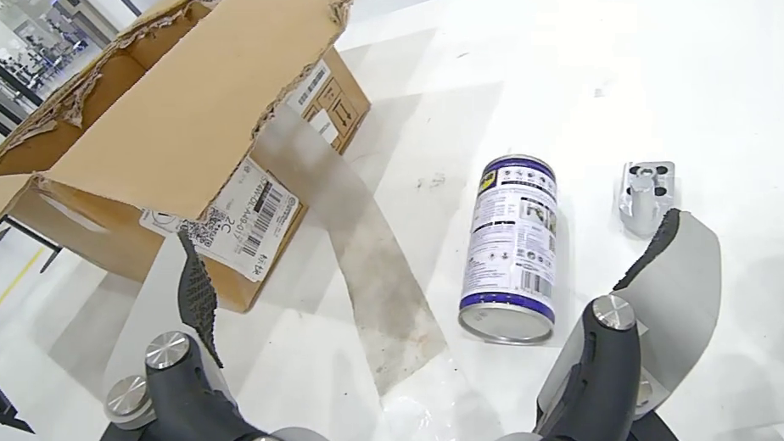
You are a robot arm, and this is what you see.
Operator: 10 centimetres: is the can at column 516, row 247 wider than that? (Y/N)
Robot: N.
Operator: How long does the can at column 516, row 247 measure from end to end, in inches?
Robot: Roughly 4.0 inches.
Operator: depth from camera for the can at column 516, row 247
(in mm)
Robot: Roughly 197 millimetres.
